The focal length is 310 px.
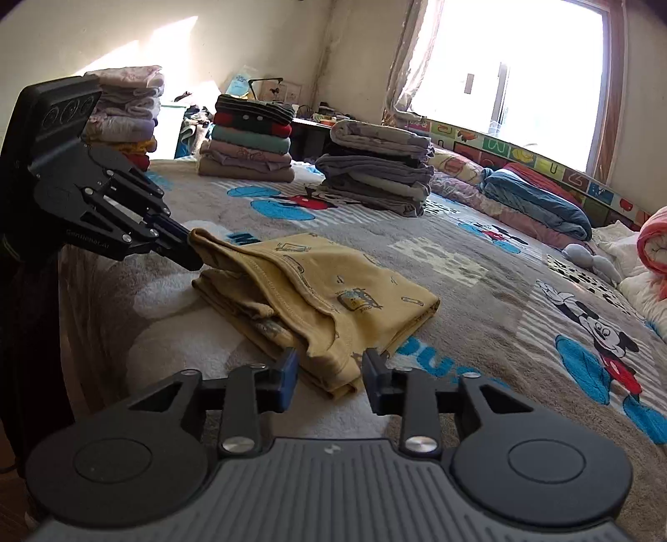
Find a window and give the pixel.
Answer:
(513, 71)

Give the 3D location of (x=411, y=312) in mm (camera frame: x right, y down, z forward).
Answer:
(67, 26, 250)

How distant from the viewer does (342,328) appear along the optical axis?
0.689 feet

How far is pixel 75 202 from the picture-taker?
0.158 metres

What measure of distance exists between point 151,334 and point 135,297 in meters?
0.058

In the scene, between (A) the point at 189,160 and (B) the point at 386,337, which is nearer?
(B) the point at 386,337

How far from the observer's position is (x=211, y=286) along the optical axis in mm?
246

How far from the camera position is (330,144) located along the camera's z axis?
73.7 cm

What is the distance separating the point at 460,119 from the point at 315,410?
2.106 metres

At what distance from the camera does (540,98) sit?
53.87 inches

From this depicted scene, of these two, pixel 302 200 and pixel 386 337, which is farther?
pixel 302 200

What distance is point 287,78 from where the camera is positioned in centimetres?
208.0

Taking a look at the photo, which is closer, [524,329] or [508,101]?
[524,329]

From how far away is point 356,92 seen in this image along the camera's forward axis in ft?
6.892

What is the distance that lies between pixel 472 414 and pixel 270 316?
160mm

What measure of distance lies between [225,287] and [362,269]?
4.79 inches

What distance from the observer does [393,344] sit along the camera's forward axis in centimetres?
23.6

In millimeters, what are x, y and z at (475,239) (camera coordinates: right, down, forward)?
(332, -96, 652)

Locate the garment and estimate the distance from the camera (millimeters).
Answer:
(334, 292), 249 millimeters
